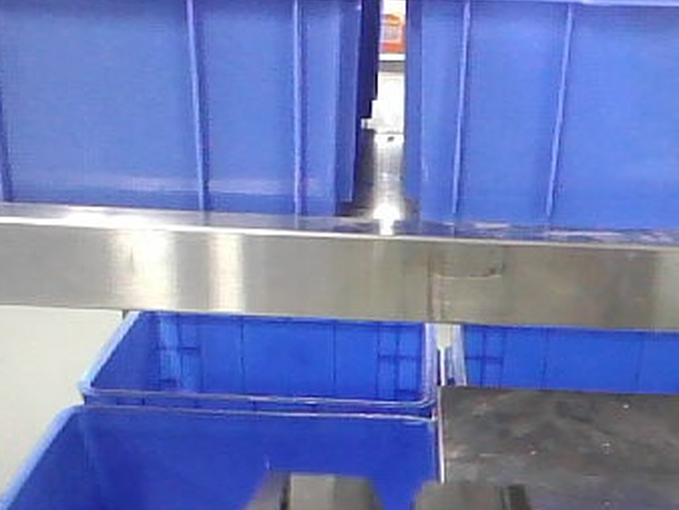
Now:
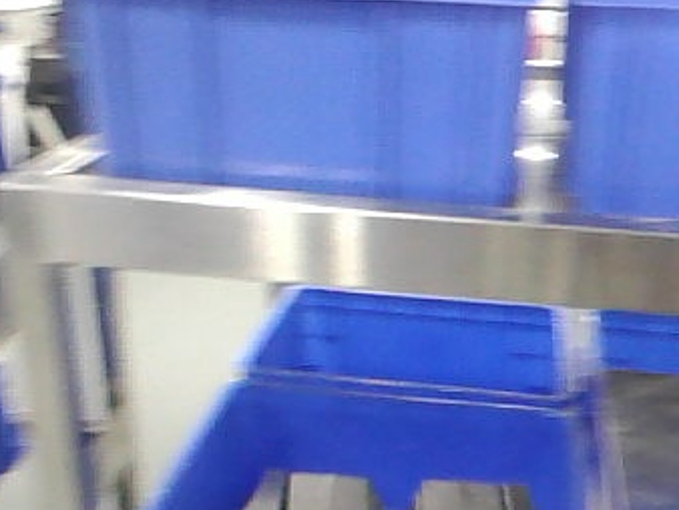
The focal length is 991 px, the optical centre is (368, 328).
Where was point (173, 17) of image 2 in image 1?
out of view
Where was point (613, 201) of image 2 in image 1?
[455, 206]
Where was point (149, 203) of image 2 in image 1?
out of view
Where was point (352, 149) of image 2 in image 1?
[170, 157]
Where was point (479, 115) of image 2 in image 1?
[307, 117]
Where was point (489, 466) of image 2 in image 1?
hidden
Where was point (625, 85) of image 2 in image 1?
[461, 82]
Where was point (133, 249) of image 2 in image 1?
out of view
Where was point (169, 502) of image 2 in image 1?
out of view
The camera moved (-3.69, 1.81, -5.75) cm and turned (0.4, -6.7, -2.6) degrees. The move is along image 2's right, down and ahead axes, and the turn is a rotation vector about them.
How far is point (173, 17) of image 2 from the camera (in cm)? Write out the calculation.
Match in image 1: out of view, so can't triangulate
Depth by eye ~ 71.2 cm
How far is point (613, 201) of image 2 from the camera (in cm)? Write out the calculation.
Match in image 1: (455, 206)
Lens distortion: small
Without the rotation = (455, 206) rotated by (-0.4, 6.7, 2.6) degrees = (579, 218)
Disparity in x = 579 - 613 = -34 px
Pixels from centre = 579 - 368 = 211 px
Depth = (focal length * move right - pixels from centre * move ahead) / disparity = (991 * (-3.69) - 211 * (-5.75)) / (-34) = (-3656.79 - (-1213.25)) / (-34) = -2443.54 / (-34) = 71.9 cm
